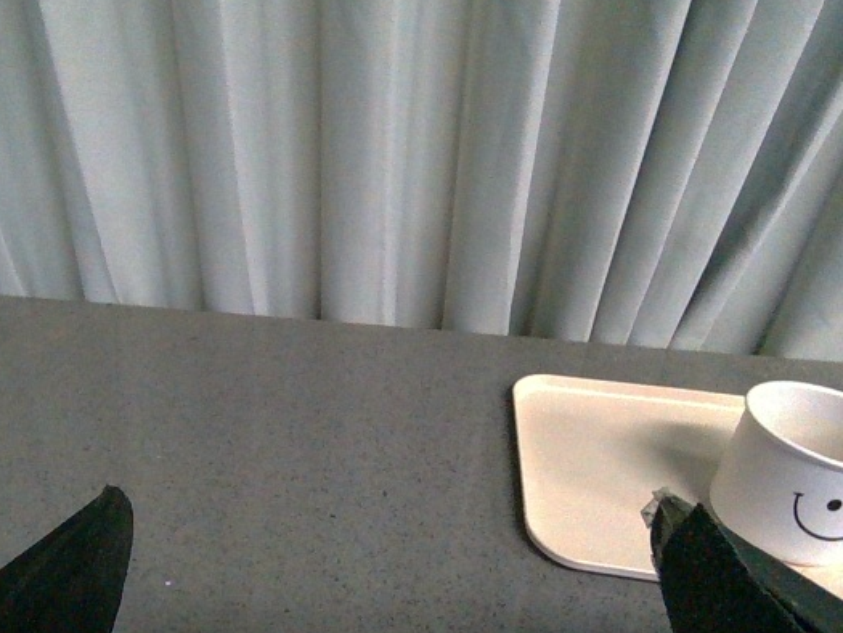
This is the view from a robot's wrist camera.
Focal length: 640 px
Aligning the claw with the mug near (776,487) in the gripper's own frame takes 25.1 cm right and 17.0 cm down.
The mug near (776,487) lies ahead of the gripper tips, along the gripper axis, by 20.9 cm.
